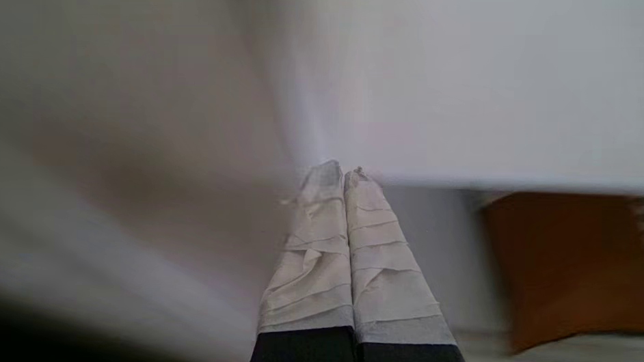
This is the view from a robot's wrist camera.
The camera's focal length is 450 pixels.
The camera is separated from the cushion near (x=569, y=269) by 63.4 cm.
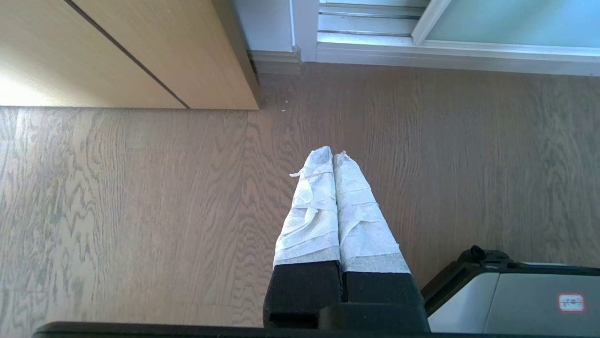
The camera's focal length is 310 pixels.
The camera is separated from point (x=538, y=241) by 66.1 cm.
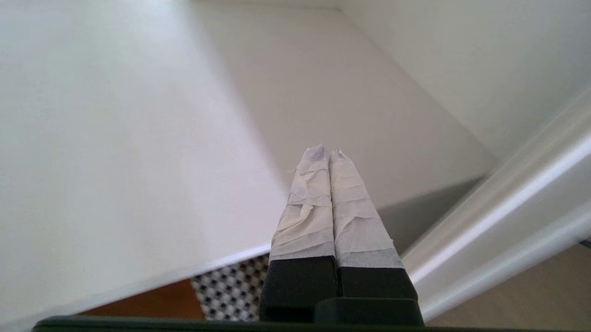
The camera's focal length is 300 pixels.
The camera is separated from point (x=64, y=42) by 36.2 cm.
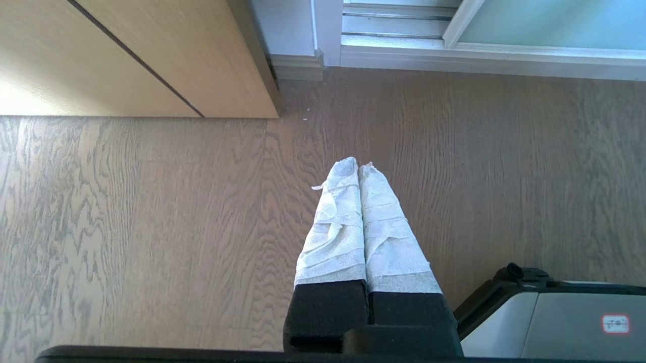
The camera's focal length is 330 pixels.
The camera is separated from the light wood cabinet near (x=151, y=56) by 43.1 cm.
